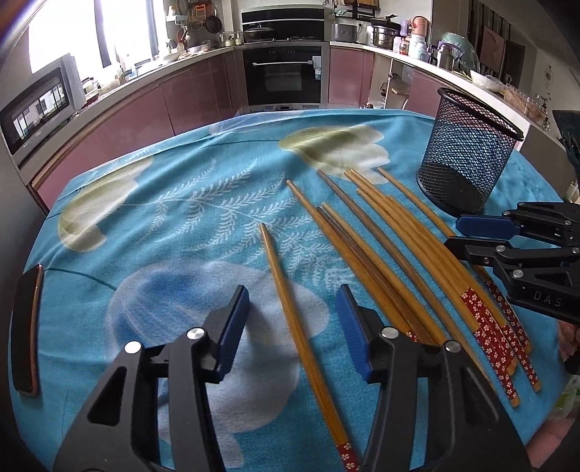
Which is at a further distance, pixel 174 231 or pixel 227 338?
pixel 174 231

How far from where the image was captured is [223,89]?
151.4 cm

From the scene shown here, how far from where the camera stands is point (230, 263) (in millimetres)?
141

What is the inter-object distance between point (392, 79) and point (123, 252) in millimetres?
1765

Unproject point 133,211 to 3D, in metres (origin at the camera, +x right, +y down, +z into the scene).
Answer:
(-0.151, -0.022, 0.174)

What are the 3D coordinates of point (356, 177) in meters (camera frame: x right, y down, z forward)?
(0.060, -0.053, 0.197)

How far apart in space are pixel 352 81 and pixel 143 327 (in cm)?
242.3

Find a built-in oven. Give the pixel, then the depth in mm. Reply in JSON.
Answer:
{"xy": [283, 73], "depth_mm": 1771}

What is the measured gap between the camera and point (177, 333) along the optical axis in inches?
4.31

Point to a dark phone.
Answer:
(25,327)

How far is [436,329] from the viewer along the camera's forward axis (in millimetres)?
103

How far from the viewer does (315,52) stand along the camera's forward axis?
1.575 meters

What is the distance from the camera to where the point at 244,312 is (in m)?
0.107

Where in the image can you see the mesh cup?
(468, 156)

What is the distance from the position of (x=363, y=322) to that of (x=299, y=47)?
7.555ft

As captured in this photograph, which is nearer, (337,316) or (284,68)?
(337,316)

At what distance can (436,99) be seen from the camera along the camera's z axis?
28.72 inches

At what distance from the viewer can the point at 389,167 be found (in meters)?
0.208

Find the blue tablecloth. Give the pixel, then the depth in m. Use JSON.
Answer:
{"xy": [181, 203], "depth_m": 0.177}

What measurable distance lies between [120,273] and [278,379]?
13.8 centimetres

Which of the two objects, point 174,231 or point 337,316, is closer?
point 337,316
